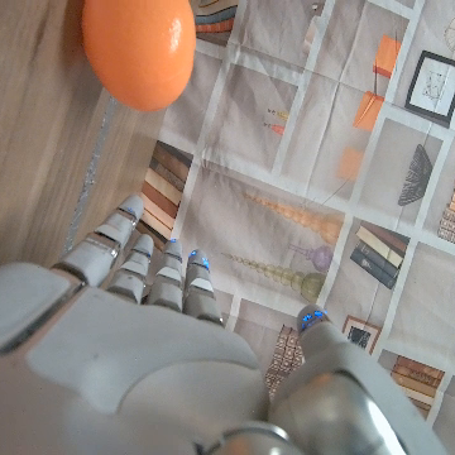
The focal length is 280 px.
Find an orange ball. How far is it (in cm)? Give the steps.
Location: (140, 47)
Edge pixels: (87, 55), (194, 55)
Apparent size = 194 - 87 = 107 px
Actual size ≈ 6.6 cm
Distance from the camera = focal length * actual size / apparent size = 280 * 6.6 / 107 = 17.3 cm
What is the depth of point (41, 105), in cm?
16.7
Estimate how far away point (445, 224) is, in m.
0.555
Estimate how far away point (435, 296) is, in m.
0.563
